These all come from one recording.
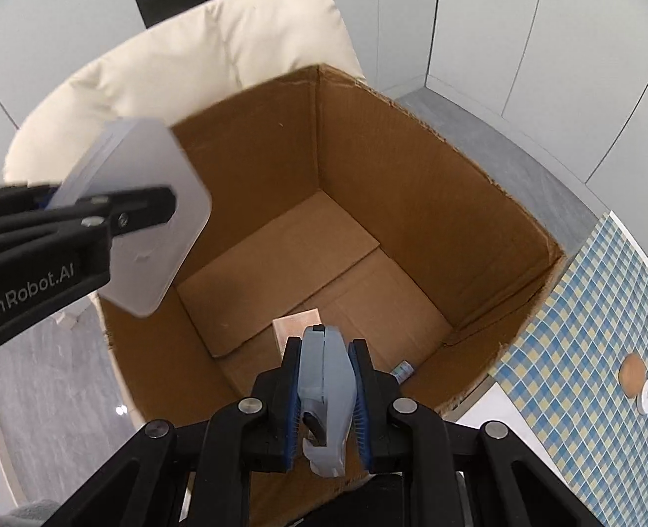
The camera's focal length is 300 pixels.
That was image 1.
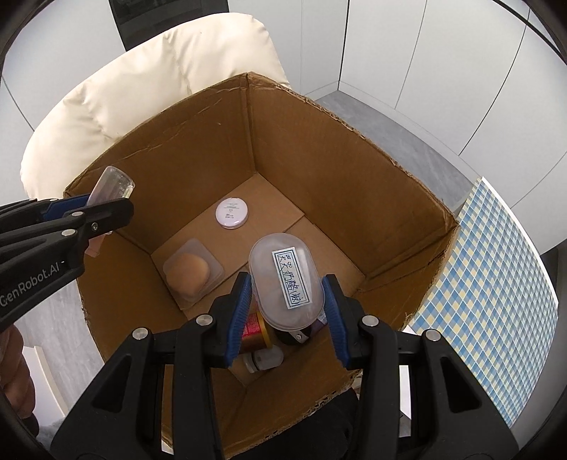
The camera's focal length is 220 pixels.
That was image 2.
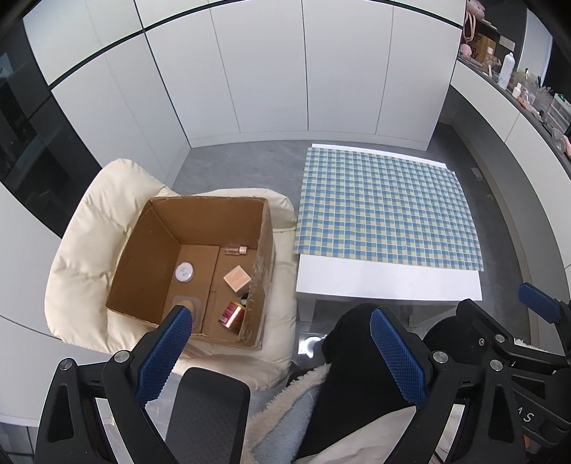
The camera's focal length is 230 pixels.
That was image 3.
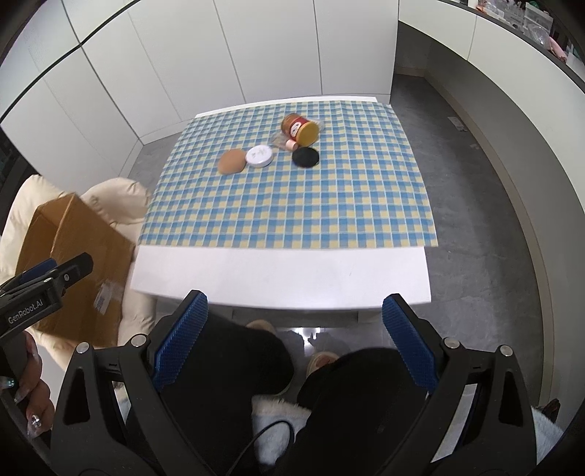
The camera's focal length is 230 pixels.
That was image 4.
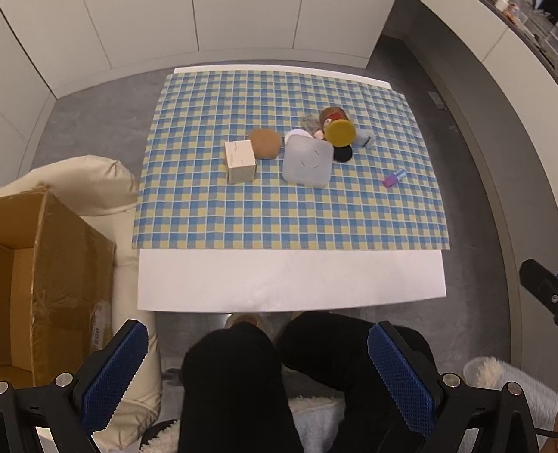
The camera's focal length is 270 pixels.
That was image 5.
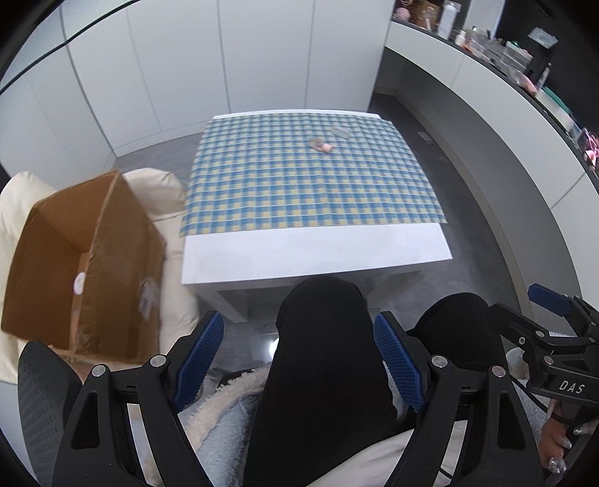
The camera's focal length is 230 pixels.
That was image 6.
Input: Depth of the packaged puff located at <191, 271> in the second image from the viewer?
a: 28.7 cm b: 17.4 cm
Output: a
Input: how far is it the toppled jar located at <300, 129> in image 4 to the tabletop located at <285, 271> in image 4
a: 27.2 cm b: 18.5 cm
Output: a
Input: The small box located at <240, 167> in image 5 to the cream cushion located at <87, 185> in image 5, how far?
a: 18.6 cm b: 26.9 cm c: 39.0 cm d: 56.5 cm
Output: b
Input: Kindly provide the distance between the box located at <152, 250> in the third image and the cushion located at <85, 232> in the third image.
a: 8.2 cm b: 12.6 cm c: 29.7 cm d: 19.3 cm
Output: d
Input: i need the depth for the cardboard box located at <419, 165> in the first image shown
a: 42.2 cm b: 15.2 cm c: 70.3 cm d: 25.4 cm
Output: d
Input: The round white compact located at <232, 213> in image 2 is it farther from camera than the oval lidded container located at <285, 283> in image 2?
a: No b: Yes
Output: b
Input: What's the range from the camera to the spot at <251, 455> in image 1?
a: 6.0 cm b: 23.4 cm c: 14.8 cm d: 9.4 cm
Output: a
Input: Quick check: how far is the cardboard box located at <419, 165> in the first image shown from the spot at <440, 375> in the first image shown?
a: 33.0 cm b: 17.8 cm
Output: b
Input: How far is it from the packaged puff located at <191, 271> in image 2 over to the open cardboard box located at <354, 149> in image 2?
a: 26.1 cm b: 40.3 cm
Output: a
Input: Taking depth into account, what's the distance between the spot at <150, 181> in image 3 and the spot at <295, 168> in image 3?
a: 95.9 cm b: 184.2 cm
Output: a
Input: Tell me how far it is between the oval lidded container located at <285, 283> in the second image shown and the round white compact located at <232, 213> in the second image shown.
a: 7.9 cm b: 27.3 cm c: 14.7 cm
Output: b
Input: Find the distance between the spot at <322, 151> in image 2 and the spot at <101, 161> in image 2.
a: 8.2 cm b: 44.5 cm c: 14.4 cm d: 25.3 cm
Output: d
